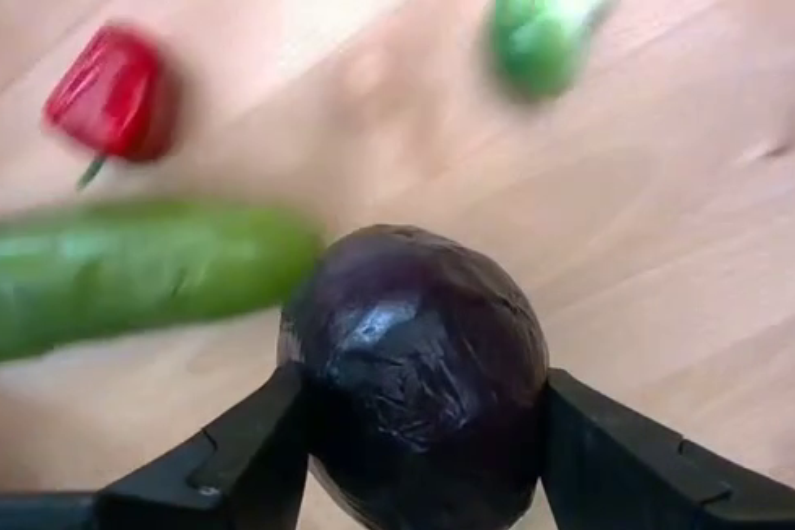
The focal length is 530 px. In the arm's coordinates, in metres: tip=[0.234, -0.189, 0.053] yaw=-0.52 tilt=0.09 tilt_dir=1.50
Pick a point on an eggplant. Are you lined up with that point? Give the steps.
Eggplant: pixel (415, 384)
Spot straight below the gripper: (406, 389)
Offset right in the picture ≈ 0.001 m
Offset up in the picture ≈ 0.011 m
Picture right, in the arm's axes = (cos(yaw), sin(yaw)) = (cos(-0.52), sin(-0.52)) = (0.868, -0.497)
Picture up, in the arm's axes = (-sin(yaw), cos(yaw)) = (0.497, 0.868)
Move = offset right × picture right + offset up × picture up = 0.001 × (0.868, -0.497) + 0.011 × (0.497, 0.868) = (0.006, 0.009) m
Goal = tip + move = (0.234, -0.189) + (0.006, 0.009) = (0.240, -0.180) m
Length of the move = √(0.006² + 0.009²) = 0.011 m
Lined up (within 0.02 m)? 0.011 < 0.02, so yes
